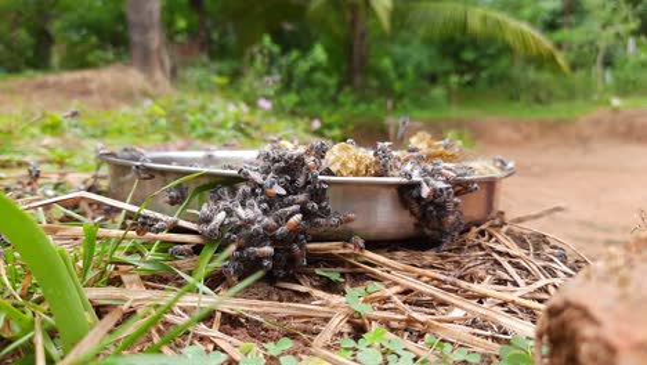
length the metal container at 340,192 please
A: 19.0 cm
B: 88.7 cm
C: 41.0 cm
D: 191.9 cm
A: 19.0 cm
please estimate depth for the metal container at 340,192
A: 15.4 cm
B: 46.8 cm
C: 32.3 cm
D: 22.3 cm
B: 46.8 cm
